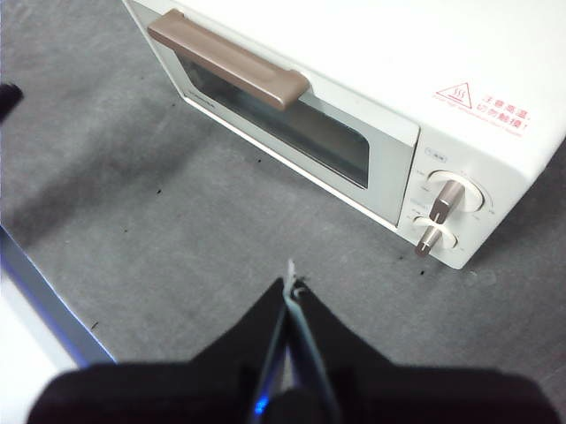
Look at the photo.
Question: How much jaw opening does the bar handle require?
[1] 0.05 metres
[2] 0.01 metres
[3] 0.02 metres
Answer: [3] 0.02 metres

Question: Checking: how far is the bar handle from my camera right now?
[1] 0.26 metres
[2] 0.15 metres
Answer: [1] 0.26 metres

